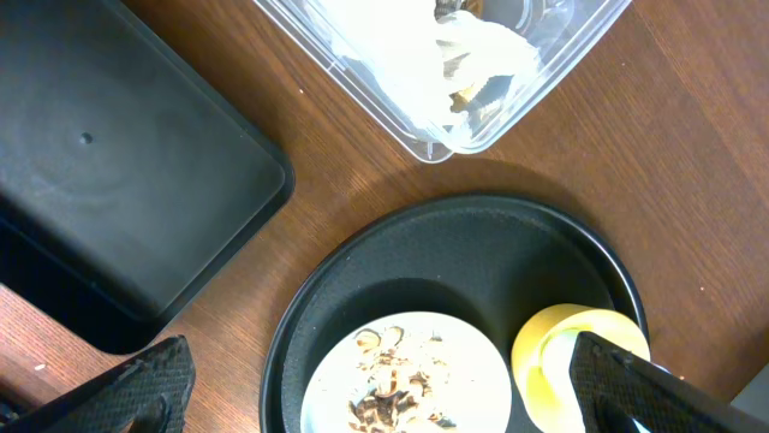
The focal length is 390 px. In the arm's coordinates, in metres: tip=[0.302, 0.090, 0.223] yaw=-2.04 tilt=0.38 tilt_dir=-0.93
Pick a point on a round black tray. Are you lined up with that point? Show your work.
Round black tray: pixel (482, 259)
Going straight down, the gripper lands at: (335, 225)
Gap right in the image ≈ 0.130 m
Gap up in the image ≈ -0.031 m
Image right, in the arm's axes = (cos(yaw), sin(yaw)) = (cos(-2.04), sin(-2.04)) = (-0.452, -0.892)
Image up, in the arm's axes = (-sin(yaw), cos(yaw)) = (0.892, -0.452)
Move = gap right × image right + gap up × image up = 0.130 × (-0.452, -0.892) + (-0.031) × (0.892, -0.452) = (-0.086, -0.102) m
Goal = tip + move = (0.302, 0.090) + (-0.086, -0.102) = (0.216, -0.012) m
Distance to move = √((-0.086)² + (-0.102)²) = 0.133 m
Lined up (within 0.02 m)? 0.133 ≥ 0.02, so no
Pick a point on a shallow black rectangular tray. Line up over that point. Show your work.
Shallow black rectangular tray: pixel (145, 179)
Going straight down, the gripper lands at: (335, 225)
Gap right in the image ≈ -0.142 m
Gap up in the image ≈ 0.036 m
Image right, in the arm's axes = (cos(yaw), sin(yaw)) = (cos(-2.04), sin(-2.04)) = (-0.452, -0.892)
Image up, in the arm's axes = (-sin(yaw), cos(yaw)) = (0.892, -0.452)
Move = gap right × image right + gap up × image up = -0.142 × (-0.452, -0.892) + 0.036 × (0.892, -0.452) = (0.096, 0.110) m
Goal = tip + move = (0.302, 0.090) + (0.096, 0.110) = (0.398, 0.200) m
Distance to move = √(0.096² + 0.110²) = 0.146 m
Already lined up (within 0.02 m)? 0.146 ≥ 0.02, so no
